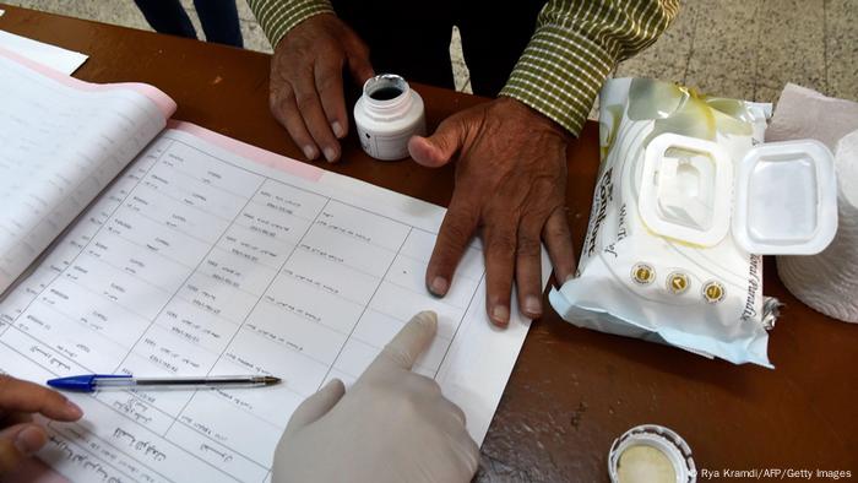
Input: The ballpoint pen at pixel (156, 381) or the white plastic lid on packet at pixel (756, 202) bigger?
a. the ballpoint pen b. the white plastic lid on packet
Output: a.
Input: If I'm looking through this camera, how far away is the ballpoint pen at pixel (156, 381)?
a. 9 centimeters b. 20 centimeters c. 41 centimeters
Output: c.
Input: I need the width of the blue pen cap at pixel (82, 381). Report lengths in centimetres.
Output: 1 centimeter.
